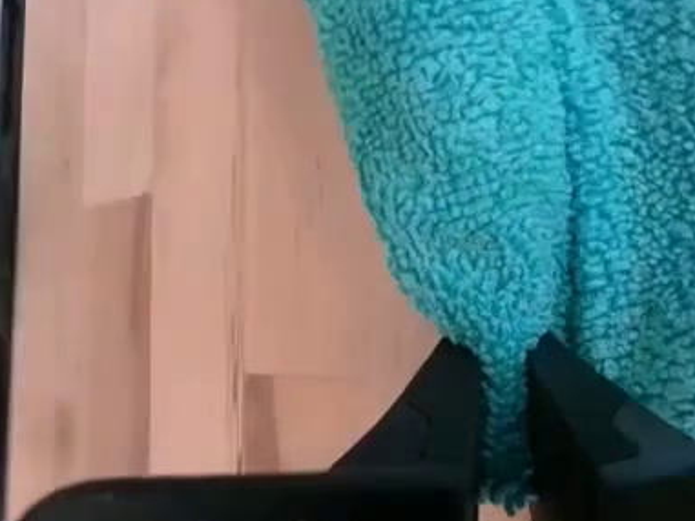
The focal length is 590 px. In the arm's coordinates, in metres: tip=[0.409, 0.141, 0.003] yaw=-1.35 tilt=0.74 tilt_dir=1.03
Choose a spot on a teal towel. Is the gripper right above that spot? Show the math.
Teal towel: pixel (679, 112)
Spot straight below the gripper: (522, 350)
Error right in the picture ≈ 0.032 m
Error up in the picture ≈ 0.043 m
Picture right, in the arm's axes = (cos(yaw), sin(yaw)) = (cos(-1.35), sin(-1.35)) = (0.219, -0.976)
Picture up, in the arm's axes = (-sin(yaw), cos(yaw)) = (0.976, 0.219)
Move = error right · picture right + error up · picture up = 0.032 · (0.219, -0.976) + 0.043 · (0.976, 0.219) = (0.049, -0.022) m
Goal = tip + move = (0.409, 0.141) + (0.049, -0.022) = (0.458, 0.119) m
Length of the move = √(0.049² + (-0.022)²) = 0.054 m
Lined up (within 0.02 m)? 0.054 ≥ 0.02, so no
